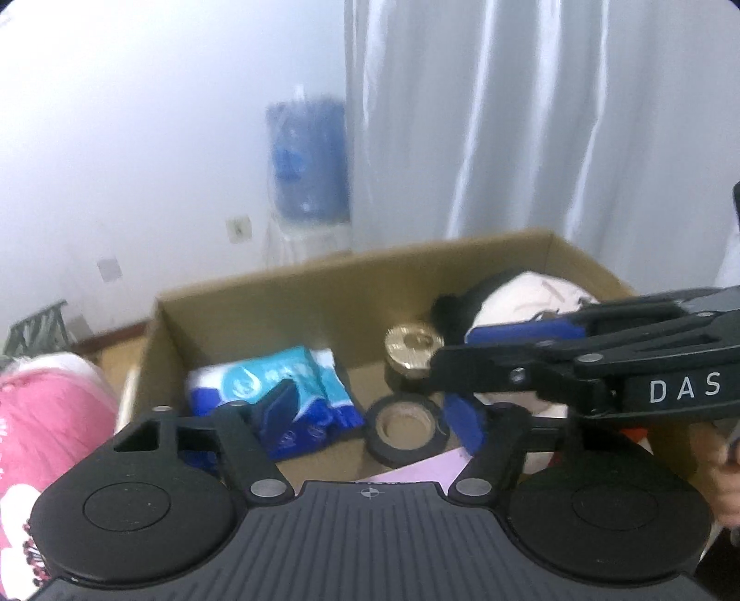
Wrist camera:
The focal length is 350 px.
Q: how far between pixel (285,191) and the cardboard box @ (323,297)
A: 87.9 cm
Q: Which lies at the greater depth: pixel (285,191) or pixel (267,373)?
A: pixel (285,191)
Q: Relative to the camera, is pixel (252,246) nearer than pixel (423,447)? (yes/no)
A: no
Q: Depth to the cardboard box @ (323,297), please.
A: 27.6 cm
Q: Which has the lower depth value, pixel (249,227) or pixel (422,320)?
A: pixel (422,320)
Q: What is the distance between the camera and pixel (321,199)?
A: 105.8 cm
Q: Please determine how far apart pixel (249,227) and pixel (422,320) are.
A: 98.2 cm
